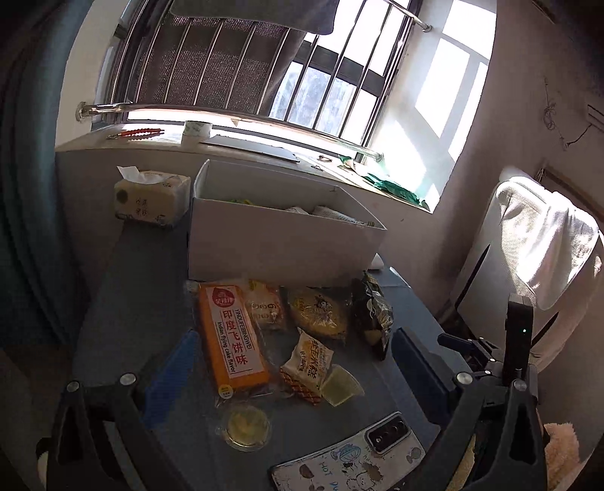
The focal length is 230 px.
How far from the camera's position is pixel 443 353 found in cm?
32.3

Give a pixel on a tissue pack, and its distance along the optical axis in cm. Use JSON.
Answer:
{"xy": [151, 198], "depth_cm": 33.1}

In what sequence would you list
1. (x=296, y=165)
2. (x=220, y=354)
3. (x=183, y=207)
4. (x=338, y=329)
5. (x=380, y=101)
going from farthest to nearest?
(x=380, y=101), (x=296, y=165), (x=183, y=207), (x=338, y=329), (x=220, y=354)

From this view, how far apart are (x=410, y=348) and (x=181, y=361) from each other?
0.328 feet

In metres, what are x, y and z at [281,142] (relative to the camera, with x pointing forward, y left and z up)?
(0.974, 0.073, 0.552)

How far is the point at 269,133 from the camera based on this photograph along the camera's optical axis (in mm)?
938

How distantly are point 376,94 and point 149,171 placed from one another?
1061 mm

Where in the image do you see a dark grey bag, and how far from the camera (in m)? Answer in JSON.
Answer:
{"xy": [372, 317], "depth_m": 0.277}

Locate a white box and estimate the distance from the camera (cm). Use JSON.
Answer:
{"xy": [279, 241], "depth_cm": 29.7}

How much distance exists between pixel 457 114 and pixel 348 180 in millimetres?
549

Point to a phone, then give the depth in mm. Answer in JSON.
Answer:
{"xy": [351, 457], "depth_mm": 155}

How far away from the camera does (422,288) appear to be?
1.015 m

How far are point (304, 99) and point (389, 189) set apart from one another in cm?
51.4

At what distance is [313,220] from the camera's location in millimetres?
294

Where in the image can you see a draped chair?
[536,241]

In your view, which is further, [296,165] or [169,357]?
[296,165]

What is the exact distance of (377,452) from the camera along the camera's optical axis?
0.531ft

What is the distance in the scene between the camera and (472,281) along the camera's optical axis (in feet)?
2.310

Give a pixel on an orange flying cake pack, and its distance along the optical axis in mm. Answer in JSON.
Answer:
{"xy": [231, 333], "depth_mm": 225}

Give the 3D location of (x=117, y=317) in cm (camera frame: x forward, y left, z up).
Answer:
(20.5, 21.0, -6.5)

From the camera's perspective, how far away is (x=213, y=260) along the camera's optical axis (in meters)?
0.287

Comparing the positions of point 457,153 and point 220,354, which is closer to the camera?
point 220,354

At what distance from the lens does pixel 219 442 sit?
14.7 cm
